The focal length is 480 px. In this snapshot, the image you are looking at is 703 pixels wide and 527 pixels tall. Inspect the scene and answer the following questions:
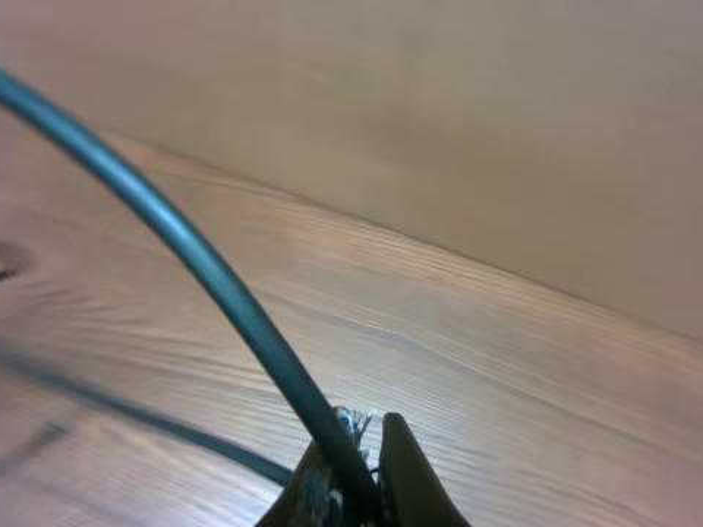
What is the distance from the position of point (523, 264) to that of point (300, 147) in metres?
0.35

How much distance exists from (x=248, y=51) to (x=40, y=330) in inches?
16.32

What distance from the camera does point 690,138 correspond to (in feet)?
1.41

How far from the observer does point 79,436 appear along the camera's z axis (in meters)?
0.53

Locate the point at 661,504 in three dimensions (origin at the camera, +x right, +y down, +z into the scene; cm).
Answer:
(36.2, 28.1, 53.2)

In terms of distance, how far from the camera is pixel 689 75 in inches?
15.20

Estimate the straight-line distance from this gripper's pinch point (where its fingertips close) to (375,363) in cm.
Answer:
51.1

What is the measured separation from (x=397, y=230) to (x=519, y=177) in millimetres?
211

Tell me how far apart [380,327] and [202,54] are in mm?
398

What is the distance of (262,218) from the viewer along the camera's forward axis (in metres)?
0.70

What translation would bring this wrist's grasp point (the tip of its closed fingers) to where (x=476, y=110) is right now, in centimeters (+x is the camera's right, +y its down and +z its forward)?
(12.8, -19.6, 39.9)

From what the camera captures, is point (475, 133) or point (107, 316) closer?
point (475, 133)

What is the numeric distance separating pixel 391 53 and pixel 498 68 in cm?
10.8

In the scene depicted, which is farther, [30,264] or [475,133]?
[30,264]

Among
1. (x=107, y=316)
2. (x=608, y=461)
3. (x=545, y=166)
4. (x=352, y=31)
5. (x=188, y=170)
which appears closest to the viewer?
(x=352, y=31)

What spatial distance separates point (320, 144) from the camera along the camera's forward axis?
0.62 meters

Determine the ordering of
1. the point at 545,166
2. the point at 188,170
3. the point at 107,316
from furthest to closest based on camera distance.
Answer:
the point at 188,170 > the point at 107,316 > the point at 545,166

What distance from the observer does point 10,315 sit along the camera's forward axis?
597 mm

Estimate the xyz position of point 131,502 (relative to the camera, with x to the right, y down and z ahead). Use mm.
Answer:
(-228, 248, 503)

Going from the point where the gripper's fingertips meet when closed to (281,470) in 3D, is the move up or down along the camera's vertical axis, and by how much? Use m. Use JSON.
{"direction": "down", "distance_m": 0.194}

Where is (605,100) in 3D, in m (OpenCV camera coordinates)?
(0.239, -0.154, 0.431)

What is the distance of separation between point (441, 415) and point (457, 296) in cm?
16.6

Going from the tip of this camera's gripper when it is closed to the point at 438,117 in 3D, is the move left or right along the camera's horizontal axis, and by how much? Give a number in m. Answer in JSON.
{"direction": "right", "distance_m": 0.092}

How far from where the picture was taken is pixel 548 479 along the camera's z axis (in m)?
0.54

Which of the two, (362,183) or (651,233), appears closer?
(651,233)

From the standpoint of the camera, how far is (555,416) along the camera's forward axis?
0.58 meters

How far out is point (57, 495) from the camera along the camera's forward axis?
50.2 centimetres
